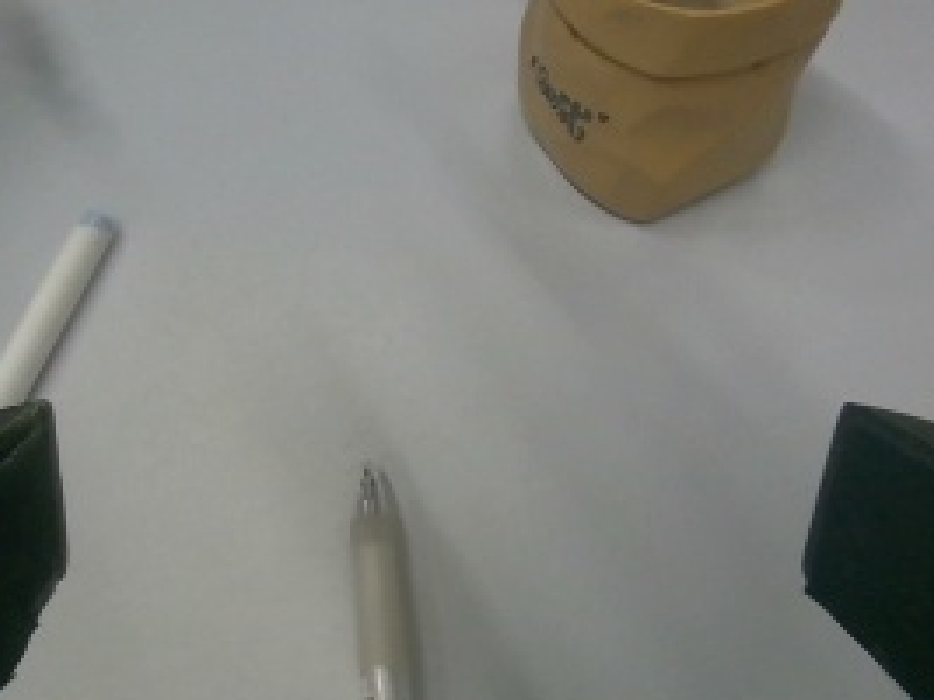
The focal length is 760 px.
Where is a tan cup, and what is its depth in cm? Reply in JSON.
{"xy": [669, 50], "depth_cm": 18.2}
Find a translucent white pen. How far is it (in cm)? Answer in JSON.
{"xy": [386, 638], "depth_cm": 18.9}
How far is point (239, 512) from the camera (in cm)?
21.4
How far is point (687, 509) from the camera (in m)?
0.196
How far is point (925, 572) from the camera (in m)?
0.072
